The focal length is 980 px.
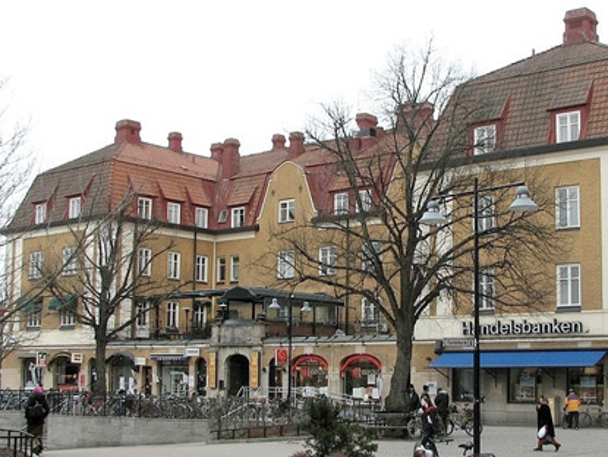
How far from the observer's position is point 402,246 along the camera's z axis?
116 feet

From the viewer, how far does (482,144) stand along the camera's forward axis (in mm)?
35195

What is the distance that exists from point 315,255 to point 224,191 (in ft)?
65.2

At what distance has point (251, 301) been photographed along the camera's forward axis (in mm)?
55443

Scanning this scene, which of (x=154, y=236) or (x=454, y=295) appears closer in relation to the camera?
(x=454, y=295)

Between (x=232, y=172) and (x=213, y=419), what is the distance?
37.3m

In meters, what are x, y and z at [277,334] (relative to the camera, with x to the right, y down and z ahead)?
(-1.42, 5.74, 52.79)

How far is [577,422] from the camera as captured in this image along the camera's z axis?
38964 millimetres

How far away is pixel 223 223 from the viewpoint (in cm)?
6647

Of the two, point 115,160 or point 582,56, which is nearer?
point 582,56

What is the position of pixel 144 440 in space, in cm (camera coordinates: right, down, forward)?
(-605, 803, 3723)

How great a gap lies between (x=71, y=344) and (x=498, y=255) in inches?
1278

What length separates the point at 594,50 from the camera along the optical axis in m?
47.4

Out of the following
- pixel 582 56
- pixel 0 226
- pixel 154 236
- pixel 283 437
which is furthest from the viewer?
pixel 154 236

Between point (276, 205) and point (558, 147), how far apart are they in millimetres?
21793

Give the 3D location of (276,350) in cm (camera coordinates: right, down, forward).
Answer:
(-149, 653, 5216)

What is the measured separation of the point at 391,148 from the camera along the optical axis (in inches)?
1621

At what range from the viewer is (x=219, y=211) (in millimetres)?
67215

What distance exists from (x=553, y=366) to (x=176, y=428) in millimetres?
16178

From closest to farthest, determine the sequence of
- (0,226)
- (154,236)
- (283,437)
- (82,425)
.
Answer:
(0,226) < (283,437) < (82,425) < (154,236)

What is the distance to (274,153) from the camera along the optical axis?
71.0m

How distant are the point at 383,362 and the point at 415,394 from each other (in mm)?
13722
